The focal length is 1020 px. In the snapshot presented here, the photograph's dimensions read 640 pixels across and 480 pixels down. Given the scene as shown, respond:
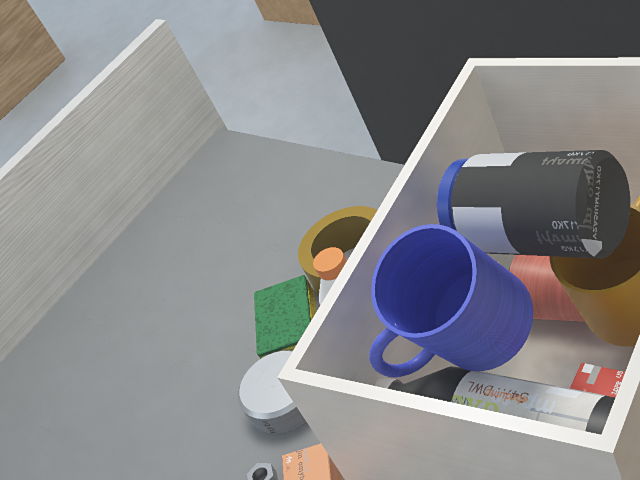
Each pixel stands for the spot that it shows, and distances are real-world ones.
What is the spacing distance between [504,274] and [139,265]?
66.7 cm

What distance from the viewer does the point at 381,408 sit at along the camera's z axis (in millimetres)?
728

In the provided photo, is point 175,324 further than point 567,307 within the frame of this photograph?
Yes

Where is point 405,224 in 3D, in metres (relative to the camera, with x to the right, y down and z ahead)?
(0.074, -0.013, 0.883)

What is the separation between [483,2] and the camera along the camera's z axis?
4.460ft

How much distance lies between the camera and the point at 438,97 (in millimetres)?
1568

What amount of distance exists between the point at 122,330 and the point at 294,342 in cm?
26.9

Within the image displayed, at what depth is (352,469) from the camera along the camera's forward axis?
84.0 cm

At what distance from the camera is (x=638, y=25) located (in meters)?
1.232

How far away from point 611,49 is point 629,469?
0.761 m

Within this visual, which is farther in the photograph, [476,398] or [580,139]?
[580,139]

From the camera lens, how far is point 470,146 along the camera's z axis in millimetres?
966

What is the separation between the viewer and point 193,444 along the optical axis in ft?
3.485

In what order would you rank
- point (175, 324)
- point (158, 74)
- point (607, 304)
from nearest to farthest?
1. point (607, 304)
2. point (175, 324)
3. point (158, 74)

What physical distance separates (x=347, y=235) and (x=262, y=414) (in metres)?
0.254

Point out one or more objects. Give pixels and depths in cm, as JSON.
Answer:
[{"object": "mug", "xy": [436, 291], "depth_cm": 82.1}, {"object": "jar", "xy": [537, 202], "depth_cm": 78.6}]

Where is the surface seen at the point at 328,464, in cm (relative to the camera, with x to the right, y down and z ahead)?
(0.8, 20.4, 93.1)

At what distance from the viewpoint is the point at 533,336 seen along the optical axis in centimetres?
98.8
